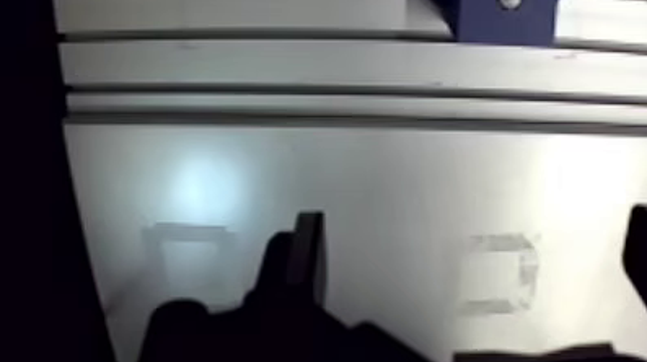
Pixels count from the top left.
### Tell me the distance between the camera and the spot at pixel column 624, row 2. Tell me briefly.
Roughly 0.483 meters.

### depth from camera for the spot at pixel column 580, row 209
Tell me briefly.
Roughly 0.568 meters.

### From where this photo was taken, how far away is the spot at pixel column 475, row 101? Tell me briefly.
Roughly 0.537 meters.

### Is the spot at pixel column 585, row 23 in front of the slotted aluminium tabletop located at column 253, row 189, as seen from the camera?
yes

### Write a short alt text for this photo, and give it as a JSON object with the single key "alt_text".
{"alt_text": "Dark gripper parts in front of a pale surface with long grooves and faint grey marks"}

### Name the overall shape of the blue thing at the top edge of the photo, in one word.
Rectangle

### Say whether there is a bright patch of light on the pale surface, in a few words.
Yes, there is.

